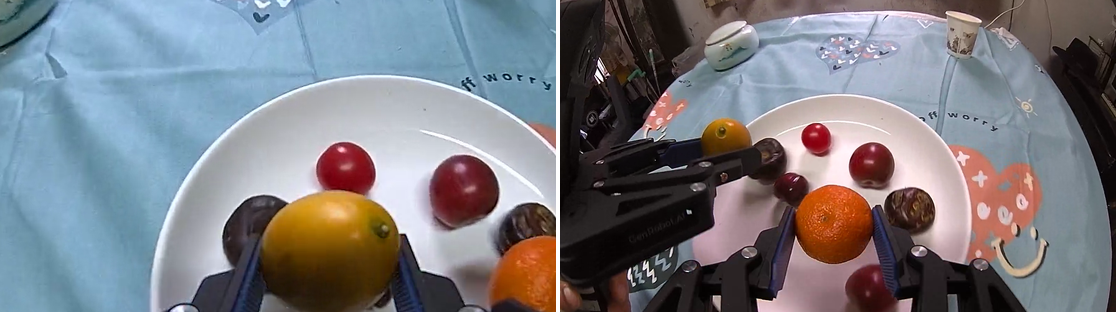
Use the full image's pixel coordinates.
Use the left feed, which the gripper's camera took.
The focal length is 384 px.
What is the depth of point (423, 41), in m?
0.323
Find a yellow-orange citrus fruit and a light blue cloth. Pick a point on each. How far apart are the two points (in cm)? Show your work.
Yellow-orange citrus fruit: pixel (330, 253), depth ≈ 9.3 cm
Light blue cloth: pixel (109, 75), depth ≈ 26.1 cm
Gap across the image ≈ 18.9 cm
Depth gap = 26.1 - 9.3 = 16.8 cm
Distance = √(gap across the image² + depth gap²) = √(18.9² + 16.8²) = 25.3 cm
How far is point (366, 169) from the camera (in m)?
0.205
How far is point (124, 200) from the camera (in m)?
0.204
